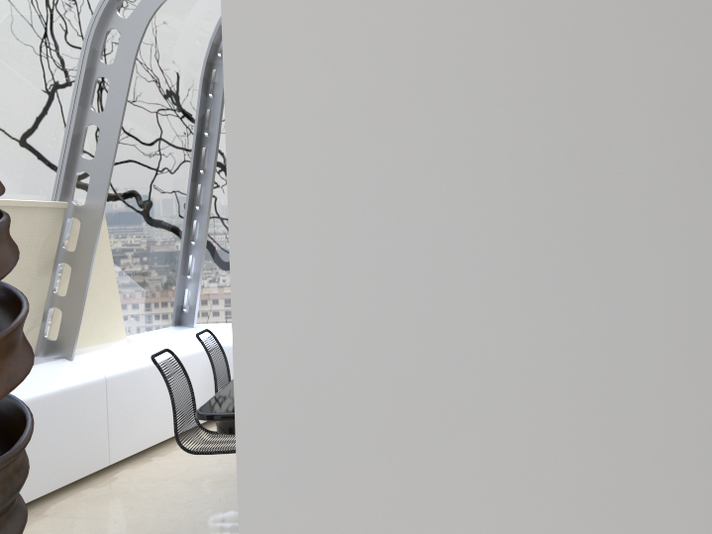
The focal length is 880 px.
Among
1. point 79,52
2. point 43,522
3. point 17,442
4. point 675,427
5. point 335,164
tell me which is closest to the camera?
point 675,427

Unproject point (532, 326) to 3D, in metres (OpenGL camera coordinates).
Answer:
(0.05, -0.02, -0.26)

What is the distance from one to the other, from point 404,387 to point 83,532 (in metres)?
4.59

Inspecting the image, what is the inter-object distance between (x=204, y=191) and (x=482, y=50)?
22.6ft

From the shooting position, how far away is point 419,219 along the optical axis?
10.6 inches

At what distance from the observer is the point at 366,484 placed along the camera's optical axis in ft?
0.91

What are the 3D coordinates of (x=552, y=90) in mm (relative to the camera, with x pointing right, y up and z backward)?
(57, 51, -257)

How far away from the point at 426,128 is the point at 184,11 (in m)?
6.18

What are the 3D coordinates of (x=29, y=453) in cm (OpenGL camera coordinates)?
(-180, -103, -481)

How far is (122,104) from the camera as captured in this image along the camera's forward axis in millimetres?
5408

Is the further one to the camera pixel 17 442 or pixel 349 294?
pixel 17 442

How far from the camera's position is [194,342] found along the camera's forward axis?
6.87 m

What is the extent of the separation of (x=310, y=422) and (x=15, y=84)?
201 inches

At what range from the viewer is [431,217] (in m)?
0.27

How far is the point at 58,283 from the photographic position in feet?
19.0

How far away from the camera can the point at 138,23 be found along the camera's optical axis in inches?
211

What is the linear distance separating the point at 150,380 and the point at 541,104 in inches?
237

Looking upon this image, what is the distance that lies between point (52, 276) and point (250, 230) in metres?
5.66

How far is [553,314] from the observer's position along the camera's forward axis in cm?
26

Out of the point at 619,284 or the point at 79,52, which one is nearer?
the point at 619,284

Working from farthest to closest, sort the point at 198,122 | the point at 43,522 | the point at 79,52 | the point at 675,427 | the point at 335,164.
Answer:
the point at 198,122
the point at 79,52
the point at 43,522
the point at 335,164
the point at 675,427

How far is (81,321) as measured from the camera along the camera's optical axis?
604cm

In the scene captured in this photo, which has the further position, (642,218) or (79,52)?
(79,52)
